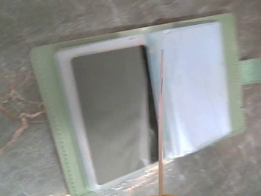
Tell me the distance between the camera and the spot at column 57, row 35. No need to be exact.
The spot at column 57, row 35 sits about 182 millimeters away.
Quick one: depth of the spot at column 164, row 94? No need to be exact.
I'd estimate 208 millimeters.
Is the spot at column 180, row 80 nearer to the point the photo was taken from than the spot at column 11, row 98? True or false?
False.
